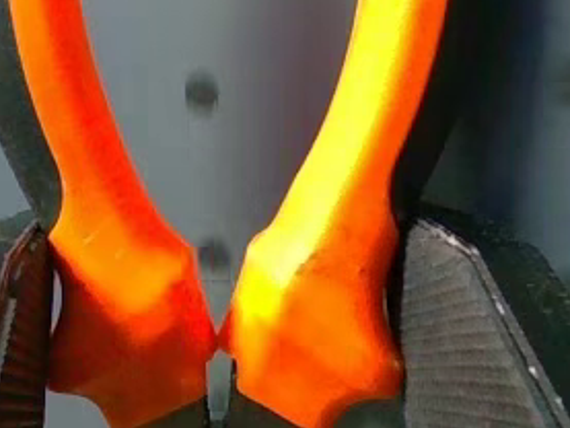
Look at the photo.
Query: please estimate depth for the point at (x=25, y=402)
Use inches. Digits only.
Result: 3
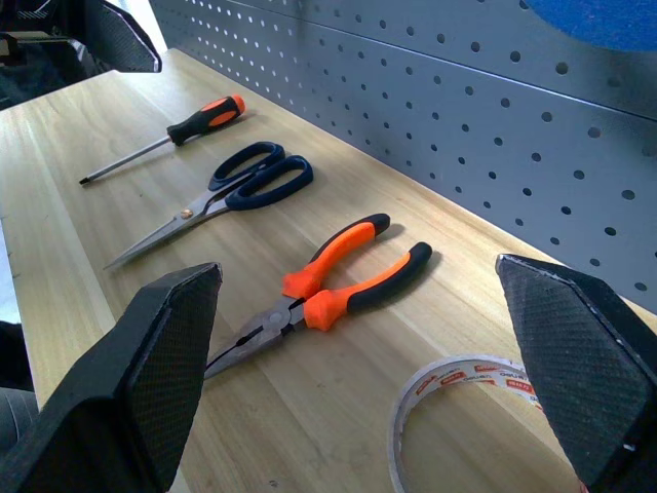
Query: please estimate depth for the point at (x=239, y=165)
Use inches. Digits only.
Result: 15
